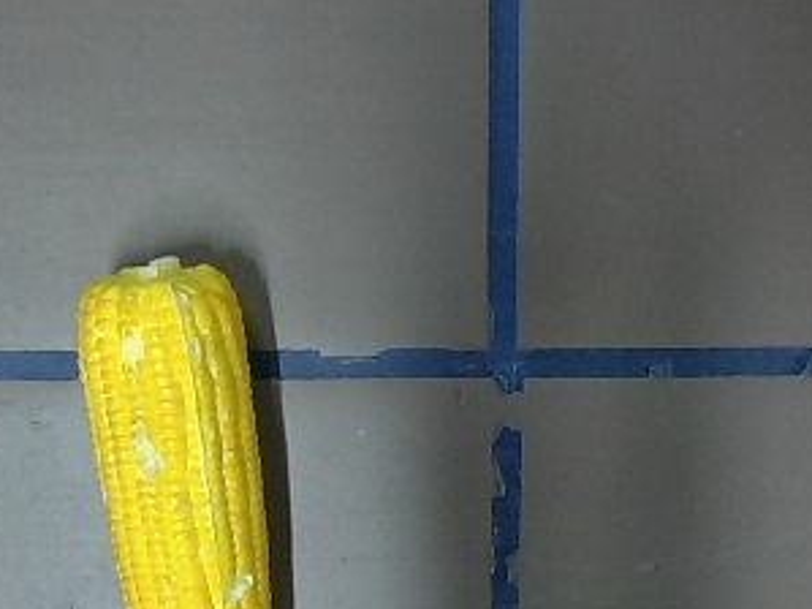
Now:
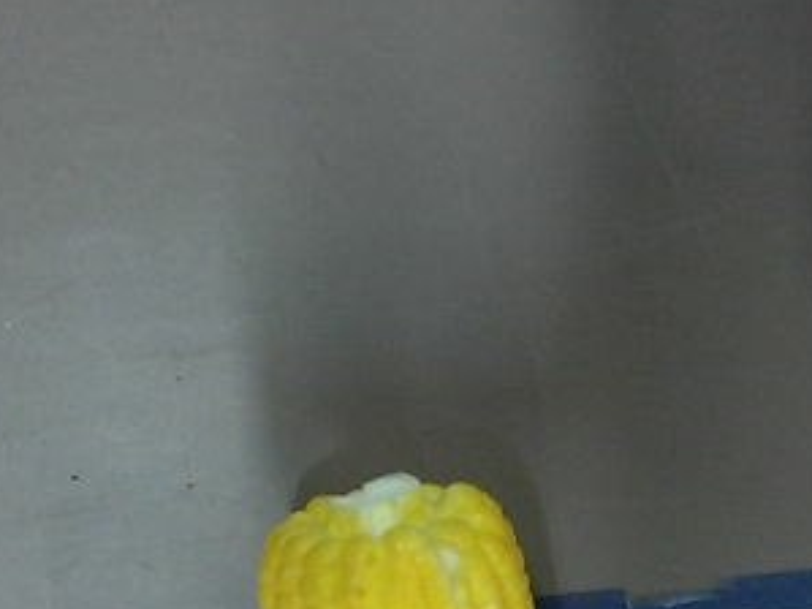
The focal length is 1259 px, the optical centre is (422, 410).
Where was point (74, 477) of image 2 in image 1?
out of view
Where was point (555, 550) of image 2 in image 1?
[276, 323]
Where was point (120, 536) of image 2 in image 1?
[4, 287]
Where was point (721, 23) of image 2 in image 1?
[395, 0]
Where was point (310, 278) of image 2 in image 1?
[132, 136]
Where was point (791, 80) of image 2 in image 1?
[437, 39]
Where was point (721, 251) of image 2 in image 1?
[388, 142]
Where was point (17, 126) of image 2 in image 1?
out of view
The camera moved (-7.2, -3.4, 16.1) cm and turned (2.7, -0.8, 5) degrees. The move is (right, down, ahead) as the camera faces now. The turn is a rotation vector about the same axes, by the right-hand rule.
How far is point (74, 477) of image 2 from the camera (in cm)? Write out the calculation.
Match in image 1: out of view, so can't triangulate
Estimated depth ≈ 25.7 cm
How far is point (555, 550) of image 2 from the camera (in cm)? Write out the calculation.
Match in image 1: (276, 323)
Lens distortion: small
With the camera's turn undone = (276, 323) rotated by (-2.7, 0.8, -5) degrees = (290, 395)
Parallax in x = 290 - 555 = -265 px
Pixels from centre = 290 - 422 = -132 px
Depth = (focal length · move right - pixels from centre · move ahead) / parallax = (1259 · (-7.2) - (-132) · 16.1) / (-265) = (-9064.8 - (-2125.2)) / (-265) = -6939.6 / (-265) = 26.2 cm
